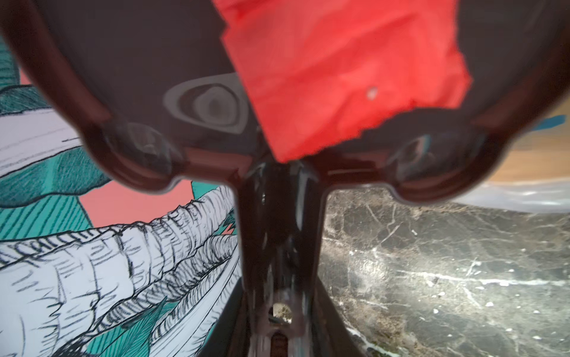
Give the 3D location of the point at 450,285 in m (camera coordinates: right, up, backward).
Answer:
(0.272, -0.167, -0.317)

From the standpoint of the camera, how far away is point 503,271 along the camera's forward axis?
28.4 centimetres

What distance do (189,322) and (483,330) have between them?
48.0 cm

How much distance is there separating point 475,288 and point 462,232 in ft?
0.265

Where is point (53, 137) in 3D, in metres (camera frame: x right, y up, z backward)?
(-0.247, 0.036, -0.219)

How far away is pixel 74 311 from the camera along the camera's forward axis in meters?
0.236

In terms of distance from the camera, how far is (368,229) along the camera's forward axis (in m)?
0.373

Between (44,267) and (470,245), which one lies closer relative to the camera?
(44,267)

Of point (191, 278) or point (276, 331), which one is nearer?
point (276, 331)

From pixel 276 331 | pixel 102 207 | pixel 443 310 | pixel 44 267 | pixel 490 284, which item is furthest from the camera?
pixel 443 310

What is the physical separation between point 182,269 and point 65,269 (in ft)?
0.507

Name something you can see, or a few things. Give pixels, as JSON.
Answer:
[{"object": "red scrap", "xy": [345, 77]}]

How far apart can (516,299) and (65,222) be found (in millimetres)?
589

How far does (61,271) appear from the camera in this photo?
0.739 ft

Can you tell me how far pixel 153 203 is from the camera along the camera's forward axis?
1.013ft

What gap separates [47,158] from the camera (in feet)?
0.704

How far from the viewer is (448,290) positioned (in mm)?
318

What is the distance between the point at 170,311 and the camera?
0.338m
